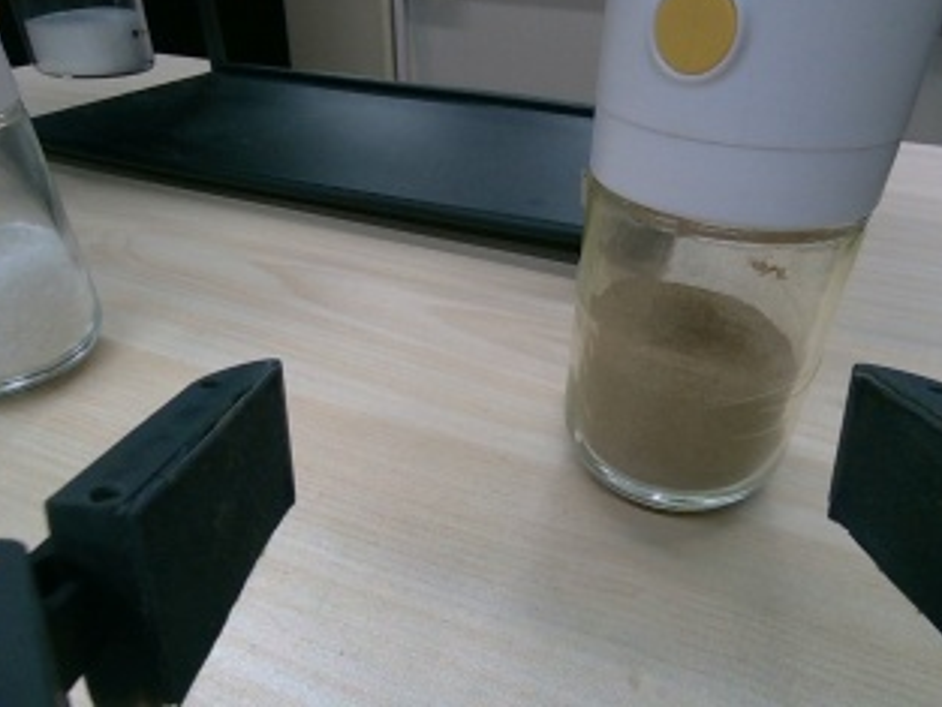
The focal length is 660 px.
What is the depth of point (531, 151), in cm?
37.8
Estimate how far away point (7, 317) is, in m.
0.18
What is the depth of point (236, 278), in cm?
26.8
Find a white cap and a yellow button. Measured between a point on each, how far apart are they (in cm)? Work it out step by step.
White cap: at (759, 85), depth ≈ 10.6 cm
Yellow button: at (696, 16), depth ≈ 10.4 cm
Gap in the image plane ≈ 1.5 cm
Depth gap = 10.6 - 10.4 = 0.2 cm
Distance = √(gap in the image plane² + depth gap²) = √(1.5² + 0.2²) = 1.5 cm
